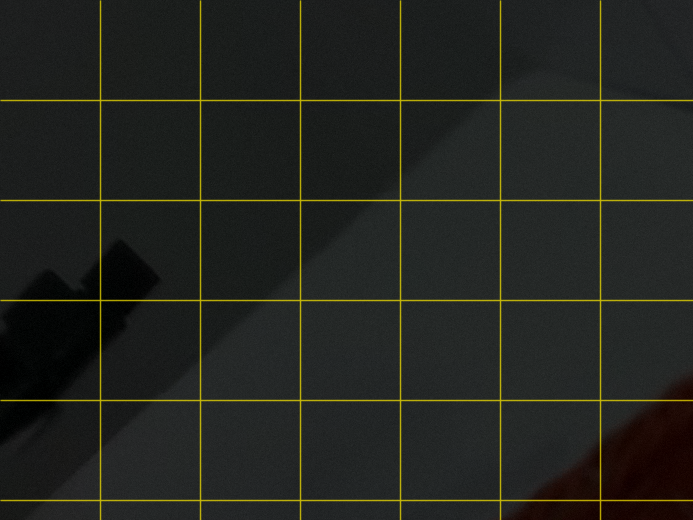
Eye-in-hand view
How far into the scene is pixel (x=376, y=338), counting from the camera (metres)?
0.764 m
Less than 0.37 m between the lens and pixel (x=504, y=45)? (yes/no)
no
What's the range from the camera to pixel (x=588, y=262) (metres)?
0.683 m
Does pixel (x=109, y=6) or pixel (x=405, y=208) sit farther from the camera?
pixel (x=109, y=6)
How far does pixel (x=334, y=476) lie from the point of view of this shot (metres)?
0.693 m
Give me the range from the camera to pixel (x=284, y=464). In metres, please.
0.730 m
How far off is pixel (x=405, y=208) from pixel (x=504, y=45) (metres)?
0.113 m
